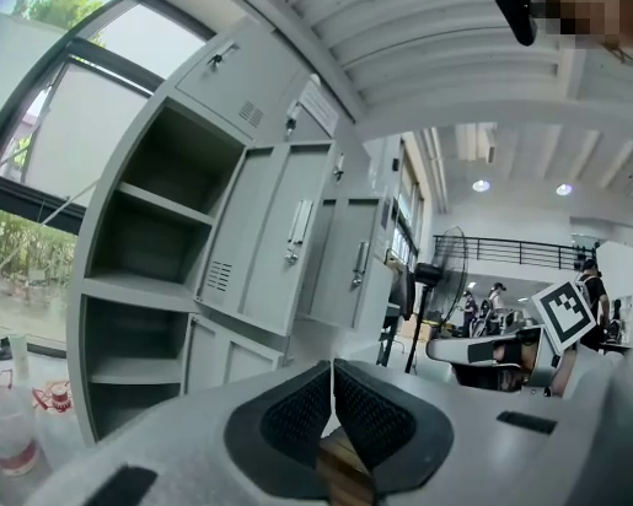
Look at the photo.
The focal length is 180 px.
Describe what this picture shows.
A wide-angle view past a black-tipped gripper shows a grey metal cabinet with open doors beside a window, with a fan, people and a black-and-white square marker in the large room to the right.
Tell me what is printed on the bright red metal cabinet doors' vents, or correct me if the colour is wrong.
The cabinet doors are grey, not red.
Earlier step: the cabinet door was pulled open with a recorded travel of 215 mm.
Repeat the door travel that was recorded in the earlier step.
215 mm
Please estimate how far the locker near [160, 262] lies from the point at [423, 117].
Around 210.1 cm.
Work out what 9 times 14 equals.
9 times 14 equals 126.
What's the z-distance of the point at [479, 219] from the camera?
Looks like 453.3 cm.
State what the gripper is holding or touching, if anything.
Nothing clearly visible in its grip.
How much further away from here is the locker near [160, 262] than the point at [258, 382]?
The locker near [160, 262] is farther by 54.1 cm.
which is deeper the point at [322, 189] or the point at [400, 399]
The point at [322, 189] is further.
